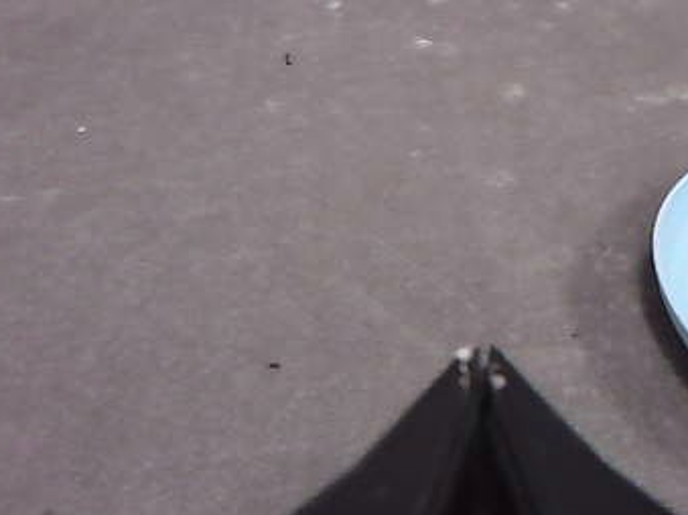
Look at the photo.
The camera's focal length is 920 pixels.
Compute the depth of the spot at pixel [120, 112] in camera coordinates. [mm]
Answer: 464 millimeters
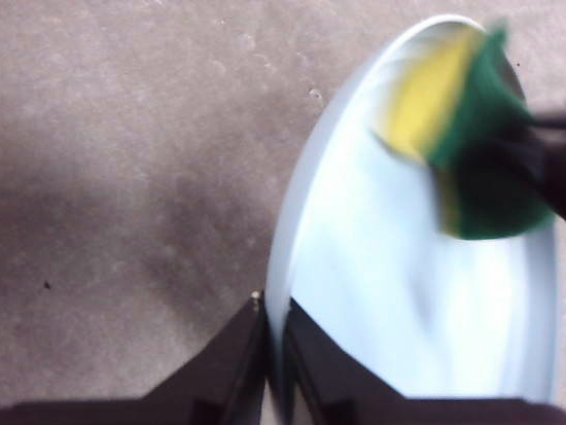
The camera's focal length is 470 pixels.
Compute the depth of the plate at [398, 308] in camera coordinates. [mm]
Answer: 175 millimeters
